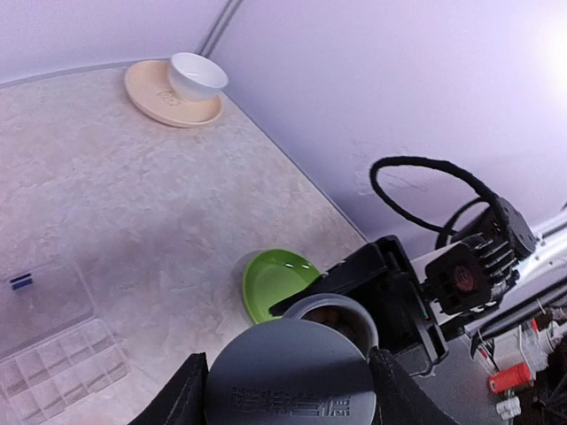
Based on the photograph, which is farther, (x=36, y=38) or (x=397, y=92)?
(x=397, y=92)

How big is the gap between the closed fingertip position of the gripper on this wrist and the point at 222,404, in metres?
0.027

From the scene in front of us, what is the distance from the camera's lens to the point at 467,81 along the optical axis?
0.491m

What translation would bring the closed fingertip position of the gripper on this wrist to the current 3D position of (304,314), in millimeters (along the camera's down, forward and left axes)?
(-4, 44, -8)

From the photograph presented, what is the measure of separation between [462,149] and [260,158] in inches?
15.91

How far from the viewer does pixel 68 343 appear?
23.6cm

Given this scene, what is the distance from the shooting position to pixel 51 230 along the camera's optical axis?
28.8cm

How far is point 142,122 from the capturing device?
46.9 cm

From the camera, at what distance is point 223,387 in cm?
7.7

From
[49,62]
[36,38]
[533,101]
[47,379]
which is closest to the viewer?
[47,379]

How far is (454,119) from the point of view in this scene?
53.4cm

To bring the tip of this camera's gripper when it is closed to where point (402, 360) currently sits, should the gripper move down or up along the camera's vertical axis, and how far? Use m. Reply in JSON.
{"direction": "down", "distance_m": 0.038}

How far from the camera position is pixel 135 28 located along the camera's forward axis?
0.503 m

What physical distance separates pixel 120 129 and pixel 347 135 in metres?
0.458

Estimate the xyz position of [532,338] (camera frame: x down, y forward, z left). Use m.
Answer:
(0.346, 0.623, -0.681)

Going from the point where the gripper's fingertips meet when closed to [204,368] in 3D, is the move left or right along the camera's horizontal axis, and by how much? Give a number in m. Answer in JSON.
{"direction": "left", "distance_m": 0.027}

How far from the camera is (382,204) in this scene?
0.684 m

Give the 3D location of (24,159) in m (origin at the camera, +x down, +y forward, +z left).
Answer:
(-0.069, 0.304, 0.338)

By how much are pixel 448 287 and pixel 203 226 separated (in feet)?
1.112

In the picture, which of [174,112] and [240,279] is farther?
[174,112]

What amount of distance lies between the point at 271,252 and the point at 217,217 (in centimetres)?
9.4

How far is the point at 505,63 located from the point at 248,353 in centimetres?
63.9

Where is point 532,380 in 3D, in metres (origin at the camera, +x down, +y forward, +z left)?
(0.449, 0.567, -0.668)

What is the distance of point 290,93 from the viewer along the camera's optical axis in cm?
68.8

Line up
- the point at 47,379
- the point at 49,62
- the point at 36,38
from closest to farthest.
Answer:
the point at 47,379 → the point at 36,38 → the point at 49,62

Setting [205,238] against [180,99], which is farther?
[180,99]

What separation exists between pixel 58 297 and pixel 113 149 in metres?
0.235
